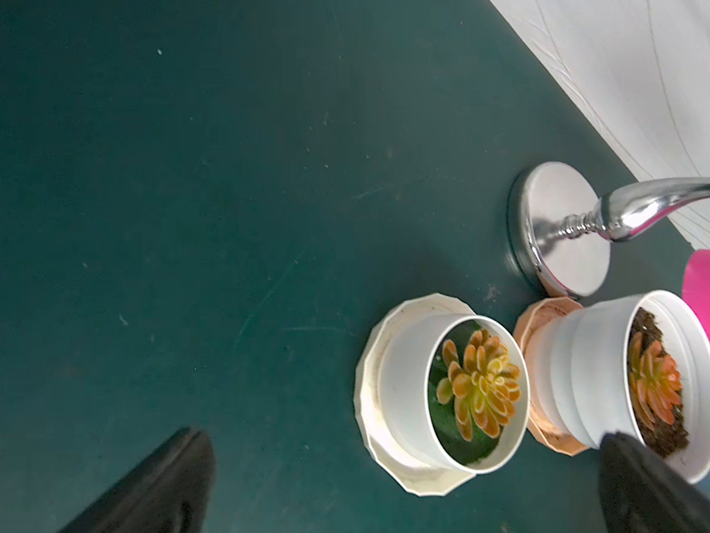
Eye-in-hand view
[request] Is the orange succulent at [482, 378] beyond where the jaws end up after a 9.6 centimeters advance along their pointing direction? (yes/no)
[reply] yes
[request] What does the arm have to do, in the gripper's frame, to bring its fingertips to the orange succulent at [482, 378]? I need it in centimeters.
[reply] 4.7 centimeters to the right, 10.7 centimeters down and 12.3 centimeters forward
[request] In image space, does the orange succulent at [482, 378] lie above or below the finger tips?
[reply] above
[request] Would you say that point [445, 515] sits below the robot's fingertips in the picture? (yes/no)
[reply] yes
